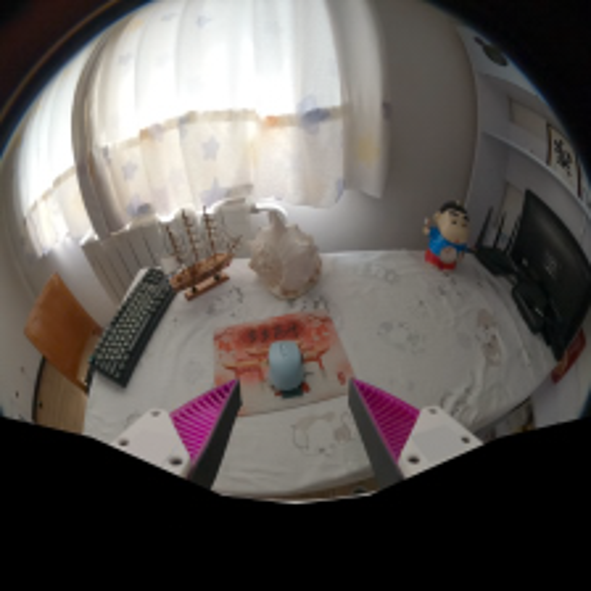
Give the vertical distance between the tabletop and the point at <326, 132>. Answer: 0.35 metres
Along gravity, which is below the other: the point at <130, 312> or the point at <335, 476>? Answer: the point at <335, 476>
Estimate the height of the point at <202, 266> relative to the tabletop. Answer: 0.07 metres
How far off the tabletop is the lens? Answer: 0.40 metres
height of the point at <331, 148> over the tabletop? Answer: 0.30 metres
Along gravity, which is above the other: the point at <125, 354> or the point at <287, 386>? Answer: the point at <125, 354>
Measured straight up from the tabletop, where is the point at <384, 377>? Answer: 0.00 metres
